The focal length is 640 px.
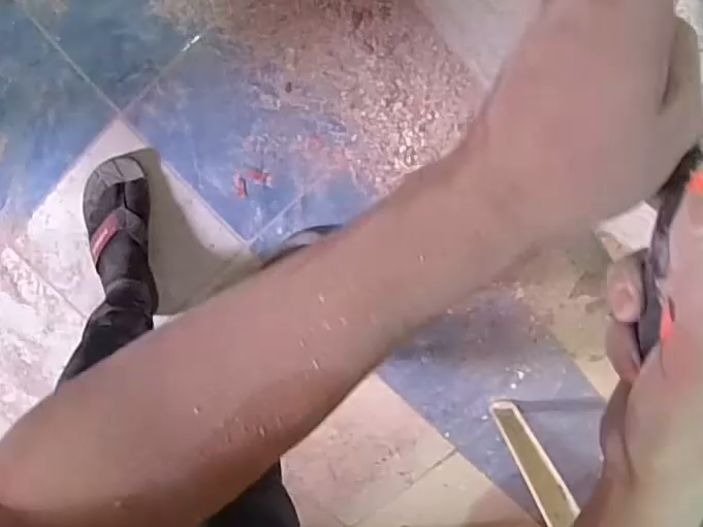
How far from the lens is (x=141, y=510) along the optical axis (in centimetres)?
21.3

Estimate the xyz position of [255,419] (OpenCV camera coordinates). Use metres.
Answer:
(-0.035, 0.055, 0.221)

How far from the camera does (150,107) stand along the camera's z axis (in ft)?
3.12

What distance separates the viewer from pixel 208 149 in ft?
3.23

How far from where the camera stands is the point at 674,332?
21.0cm

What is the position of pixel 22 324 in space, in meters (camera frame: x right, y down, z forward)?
(-0.597, 0.101, 1.032)

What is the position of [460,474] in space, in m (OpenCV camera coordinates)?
(0.222, 0.441, 1.259)

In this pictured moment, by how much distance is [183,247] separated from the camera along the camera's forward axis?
1030 millimetres

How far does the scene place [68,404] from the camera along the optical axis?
0.713 ft

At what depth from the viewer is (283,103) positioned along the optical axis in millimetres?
972

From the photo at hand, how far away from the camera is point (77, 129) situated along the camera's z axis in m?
0.94

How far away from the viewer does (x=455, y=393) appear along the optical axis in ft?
3.92
